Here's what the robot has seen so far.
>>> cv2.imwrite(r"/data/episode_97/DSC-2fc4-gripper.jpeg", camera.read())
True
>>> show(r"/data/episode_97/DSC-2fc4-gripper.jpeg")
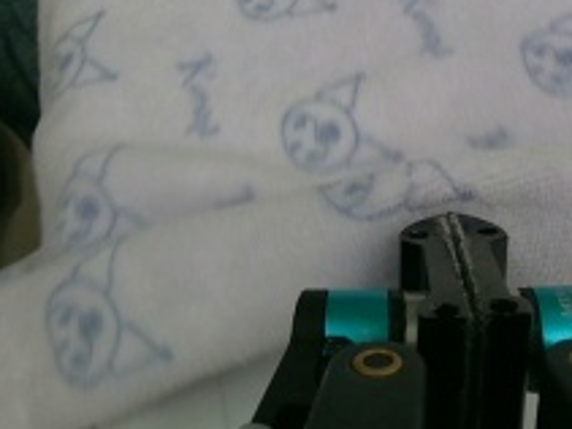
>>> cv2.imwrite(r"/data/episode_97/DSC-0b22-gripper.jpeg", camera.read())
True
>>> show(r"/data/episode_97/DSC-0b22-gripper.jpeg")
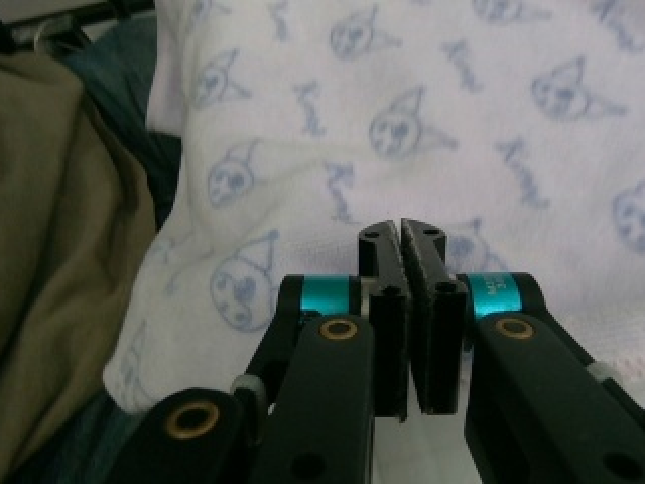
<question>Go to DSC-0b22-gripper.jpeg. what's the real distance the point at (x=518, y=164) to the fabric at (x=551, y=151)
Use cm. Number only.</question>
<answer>1.1</answer>
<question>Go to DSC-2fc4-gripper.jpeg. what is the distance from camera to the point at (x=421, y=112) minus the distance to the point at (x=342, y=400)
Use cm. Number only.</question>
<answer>7.1</answer>
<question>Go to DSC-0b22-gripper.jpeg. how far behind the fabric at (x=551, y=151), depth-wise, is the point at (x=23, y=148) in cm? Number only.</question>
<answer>10.5</answer>
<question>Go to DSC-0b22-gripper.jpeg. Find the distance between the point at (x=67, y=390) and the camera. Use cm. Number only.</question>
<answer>21.2</answer>
